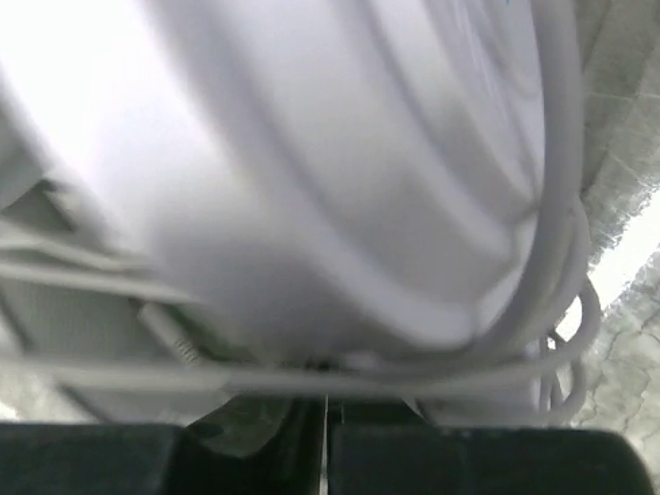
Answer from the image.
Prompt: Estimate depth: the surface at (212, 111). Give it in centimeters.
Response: Depth: 5.2 centimeters.

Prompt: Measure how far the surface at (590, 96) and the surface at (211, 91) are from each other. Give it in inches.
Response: Around 3.8 inches, point to point.

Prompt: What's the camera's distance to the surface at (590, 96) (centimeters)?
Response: Around 11.5 centimeters.

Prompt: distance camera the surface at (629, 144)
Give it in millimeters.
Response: Depth: 117 millimeters.

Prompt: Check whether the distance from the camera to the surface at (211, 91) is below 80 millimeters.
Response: yes

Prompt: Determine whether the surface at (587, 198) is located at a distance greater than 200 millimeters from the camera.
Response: no

